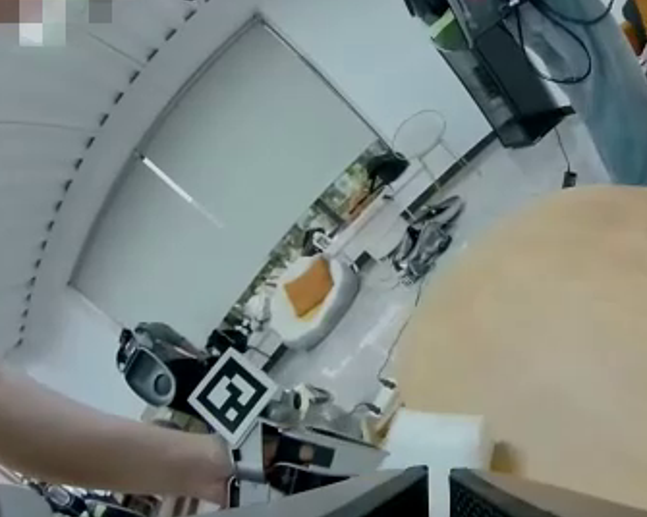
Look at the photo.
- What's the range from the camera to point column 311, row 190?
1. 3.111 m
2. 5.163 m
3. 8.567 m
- 1.
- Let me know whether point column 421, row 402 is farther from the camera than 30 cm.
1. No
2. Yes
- 2.
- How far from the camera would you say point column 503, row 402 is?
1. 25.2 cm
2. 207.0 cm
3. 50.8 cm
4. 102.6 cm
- 1.
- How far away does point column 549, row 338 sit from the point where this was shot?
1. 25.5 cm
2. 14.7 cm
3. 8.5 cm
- 1.
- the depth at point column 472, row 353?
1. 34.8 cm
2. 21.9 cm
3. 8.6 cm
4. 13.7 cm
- 1.
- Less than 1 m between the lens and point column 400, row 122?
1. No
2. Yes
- 1.
